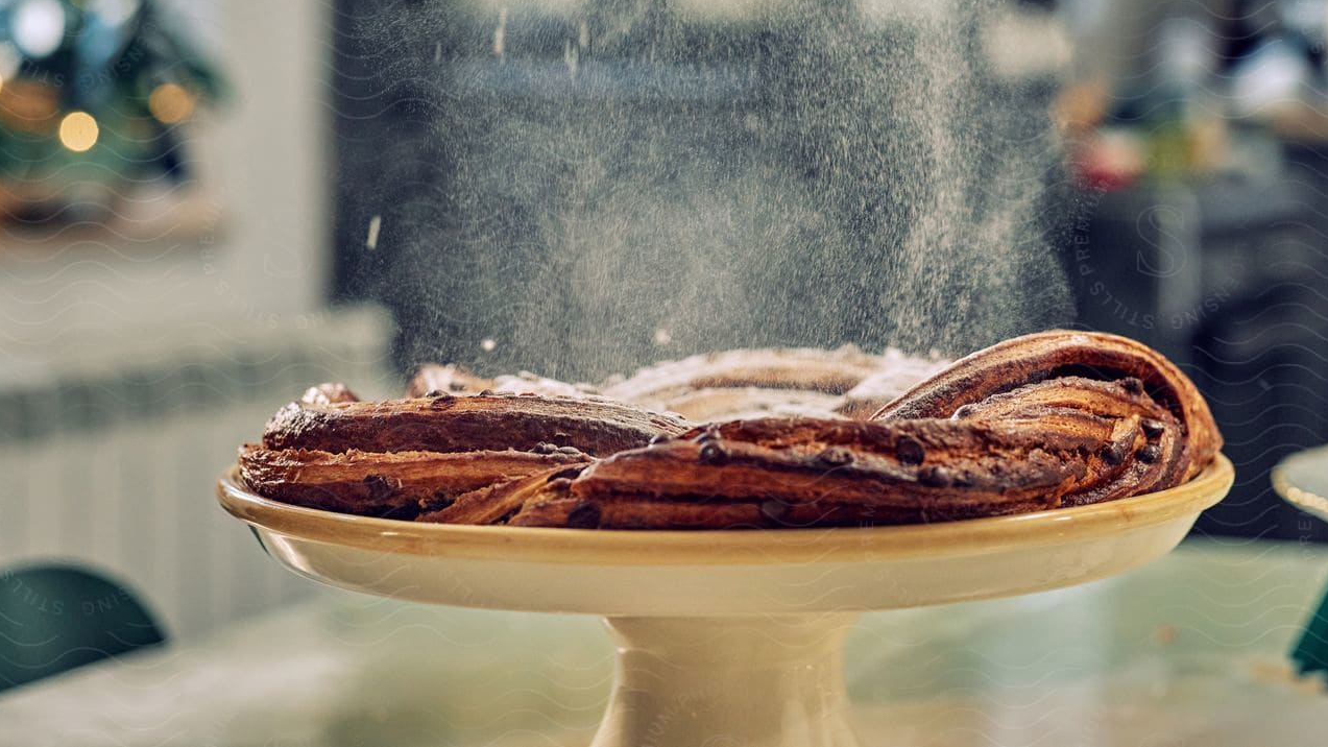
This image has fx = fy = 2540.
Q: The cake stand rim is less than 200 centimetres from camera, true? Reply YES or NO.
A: YES
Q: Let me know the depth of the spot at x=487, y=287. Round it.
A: 110 centimetres
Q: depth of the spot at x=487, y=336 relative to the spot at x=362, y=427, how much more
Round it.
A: 26 centimetres
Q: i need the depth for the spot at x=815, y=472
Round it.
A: 77 centimetres
